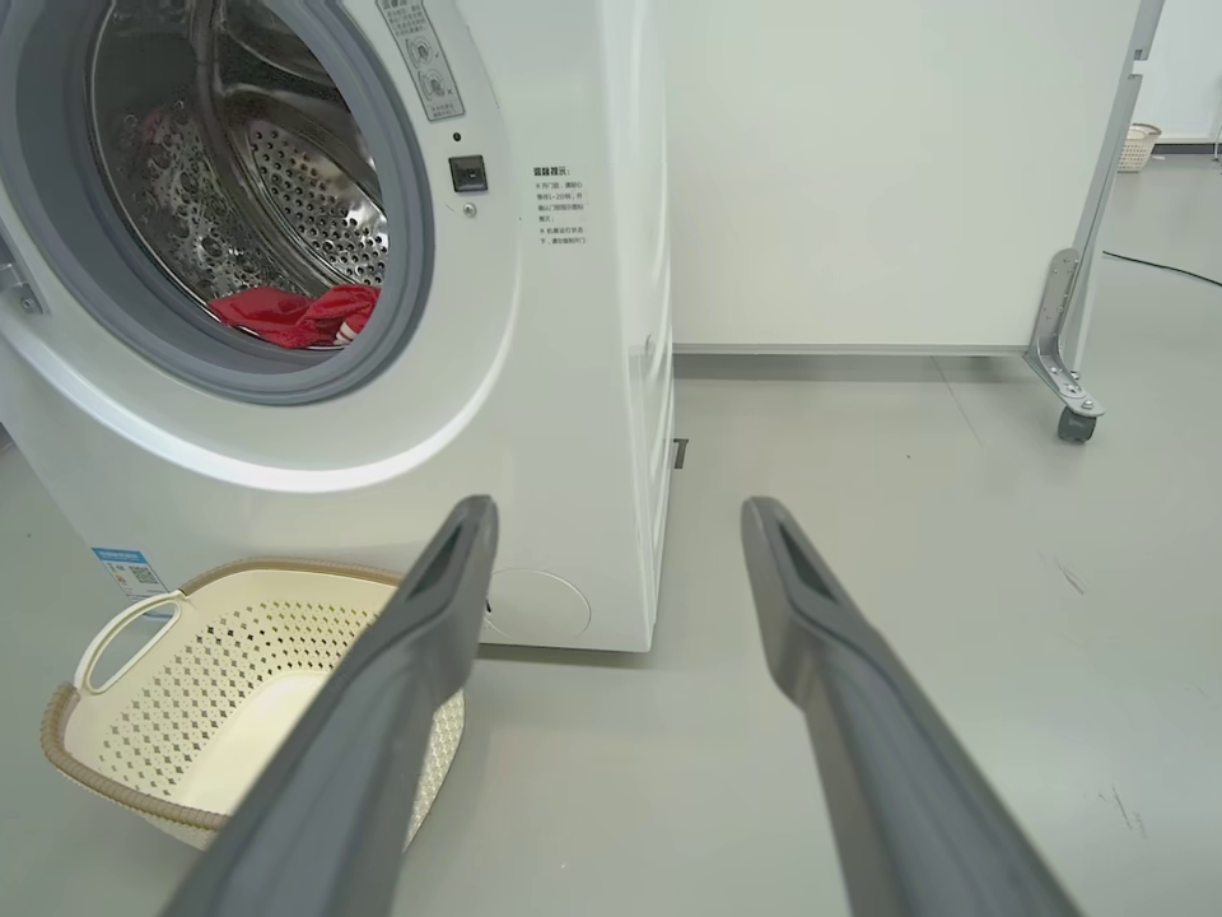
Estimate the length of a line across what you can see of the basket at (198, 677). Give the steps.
Real size ≈ 21.9 cm
Endpoints: (109, 799), (284, 560)
Apparent size = √((284 − 109)² + (799 − 560)²) = 296 px
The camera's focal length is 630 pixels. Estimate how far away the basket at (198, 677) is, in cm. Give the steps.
Distance = focal length × real size / apparent size = 630 × 21.9 / 296 = 46.6 cm
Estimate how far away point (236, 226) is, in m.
0.707
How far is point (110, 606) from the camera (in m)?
0.726
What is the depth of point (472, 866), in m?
0.454
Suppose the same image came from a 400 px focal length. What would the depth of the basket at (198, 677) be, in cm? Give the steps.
Distance = focal length × real size / apparent size = 400 × 21.9 / 296 = 29.6 cm
